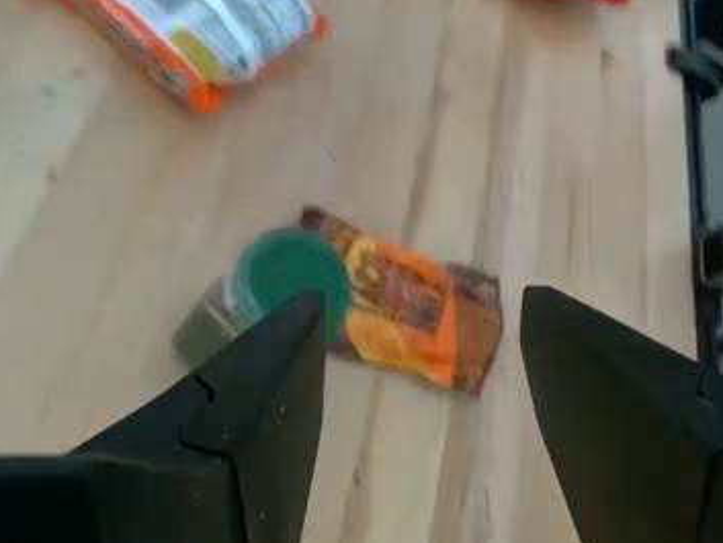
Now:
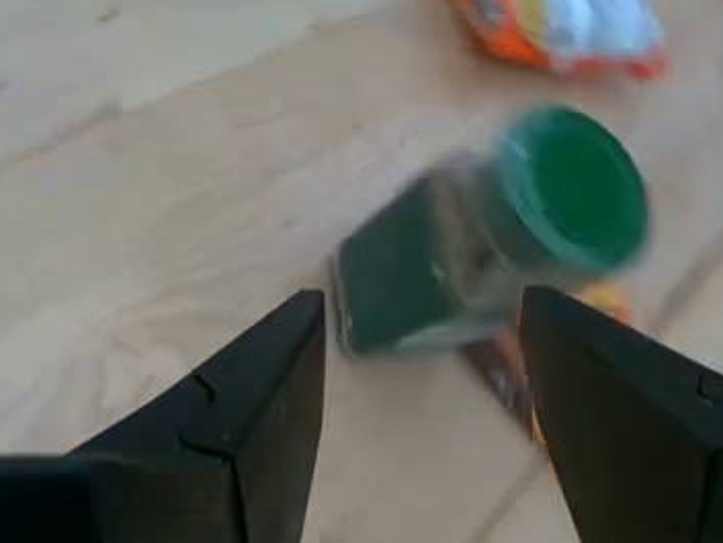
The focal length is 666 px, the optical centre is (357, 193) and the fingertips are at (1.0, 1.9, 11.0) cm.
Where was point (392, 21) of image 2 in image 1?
[106, 122]
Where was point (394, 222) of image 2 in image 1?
[198, 327]
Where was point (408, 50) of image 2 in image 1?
[133, 139]
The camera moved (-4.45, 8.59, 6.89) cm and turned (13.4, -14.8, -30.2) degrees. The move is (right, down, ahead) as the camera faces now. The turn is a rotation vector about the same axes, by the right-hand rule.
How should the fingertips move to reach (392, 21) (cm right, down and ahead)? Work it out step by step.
Match in image 1: (106, 122)
Lens distortion: small
With the camera's turn undone = (106, 122) rotated by (-13.4, 14.8, 30.2) degrees = (309, 206)
Parallax in y = 206 - 21 = 185 px
Pixels from centre = 206 - 193 = 13 px
Depth = (focal length × move down - pixels from centre × move ahead) / parallax = (666 × 8.59 - 13 × 6.89) / 185 = (5720.94 - 89.57) / 185 = 5631.37 / 185 = 30.4 cm
Right of the camera = (x - centre x) × depth / focal length = (392 - 357) × 30.4 / 666 = 1.6 cm
Down from the camera = (y - centre y) × depth / focal length = (21 - 193) × 30.4 / 666 = -7.9 cm
From the fingertips = (right, down, depth) - fingertips = (1.6, -7.9, 30.4) - (1.0, 1.9, 11.0) = (0.6, -9.8, 19.4) cm
Is that point where the fingertips would close? no
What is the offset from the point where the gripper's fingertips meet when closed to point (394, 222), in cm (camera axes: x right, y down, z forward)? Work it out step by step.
Match in image 1: (198, 327)
Lens distortion: small
With the camera's turn undone = (198, 327) rotated by (-13.4, 14.8, 30.2) degrees = (274, 425)
Parallax in y = 425 - 222 = 203 px
Pixels from centre = 425 - 193 = 232 px
Depth = (focal length × move down - pixels from centre × move ahead) / parallax = (666 × 8.59 - 232 × 6.89) / 203 = (5720.94 - 1598.48) / 203 = 4122.46 / 203 = 20.3 cm
Right of the camera = (x - centre x) × depth / focal length = (394 - 357) × 20.3 / 666 = 1.1 cm
Down from the camera = (y - centre y) × depth / focal length = (222 - 193) × 20.3 / 666 = 0.9 cm
From the fingertips = (right, down, depth) - fingertips = (1.1, 0.9, 20.3) - (1.0, 1.9, 11.0) = (0.1, -1.0, 9.3) cm
Is that point where the fingertips would close? no
